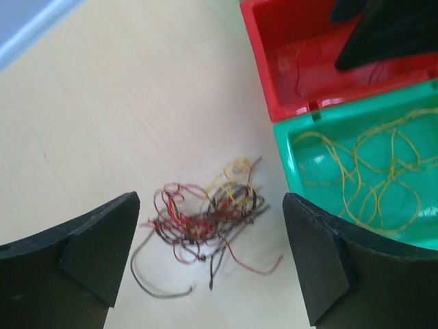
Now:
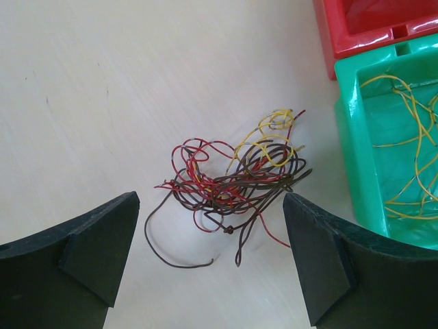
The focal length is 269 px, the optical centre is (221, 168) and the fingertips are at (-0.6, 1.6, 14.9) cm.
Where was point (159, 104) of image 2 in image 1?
[143, 156]
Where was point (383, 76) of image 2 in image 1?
[309, 134]
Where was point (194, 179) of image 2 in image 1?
[173, 217]
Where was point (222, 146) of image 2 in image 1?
[196, 189]
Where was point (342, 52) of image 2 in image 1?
[276, 118]
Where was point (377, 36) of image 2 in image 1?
[298, 108]
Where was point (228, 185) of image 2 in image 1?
[202, 221]
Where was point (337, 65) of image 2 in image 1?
[274, 128]
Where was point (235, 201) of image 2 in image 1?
[208, 234]
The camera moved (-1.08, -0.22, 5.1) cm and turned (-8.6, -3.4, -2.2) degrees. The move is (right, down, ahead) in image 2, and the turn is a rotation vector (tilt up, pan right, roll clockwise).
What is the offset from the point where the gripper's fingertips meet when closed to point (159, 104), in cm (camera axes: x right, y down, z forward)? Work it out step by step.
Same point in image 1: (143, 156)
Lens distortion: small
Without the rotation = (143, 156) rotated by (8.6, 3.4, 2.2) degrees = (160, 113)
Shift in y = 113 - 104 = 9 px, too small to triangulate
Estimated depth ≈ 26.6 cm
Right of the camera = (x - centre x) · depth / focal length = (159 - 221) · 26.6 / 269 = -6.1 cm
Down from the camera = (y - centre y) · depth / focal length = (104 - 168) · 26.6 / 269 = -6.3 cm
From the fingertips = (right, down, depth) - fingertips = (-6.1, -6.3, 26.6) - (-0.6, 1.6, 14.9) = (-5.5, -7.9, 11.7) cm
If I closed now, would that point be between the fingertips? no
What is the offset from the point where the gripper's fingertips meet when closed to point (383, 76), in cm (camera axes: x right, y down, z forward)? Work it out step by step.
Same point in image 1: (309, 134)
Lens distortion: small
Without the rotation = (309, 134) rotated by (8.6, 3.4, 2.2) degrees = (332, 95)
Shift in x = 332 - 383 = -51 px
Pixels from centre = 332 - 221 = 111 px
Depth = (focal length · move right - pixels from centre · move ahead) / shift = (269 · (-1.08) - 111 · 5.1) / (-51) = (-290.52 - 566.1) / (-51) = -856.62 / (-51) = 16.8 cm
Right of the camera ≈ 10.3 cm
Down from the camera ≈ -5.8 cm
From the fingertips = (right, down, depth) - fingertips = (10.3, -5.8, 16.8) - (-0.6, 1.6, 14.9) = (10.9, -7.4, 1.9) cm
If I closed now, would that point be between the fingertips? no
